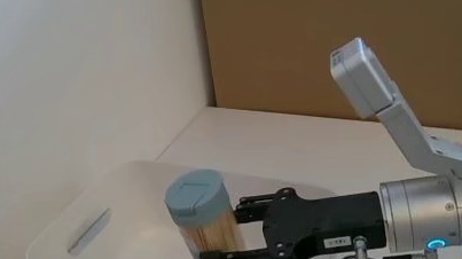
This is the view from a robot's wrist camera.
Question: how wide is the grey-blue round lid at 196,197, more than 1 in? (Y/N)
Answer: Y

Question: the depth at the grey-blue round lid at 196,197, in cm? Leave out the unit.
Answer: 36.5

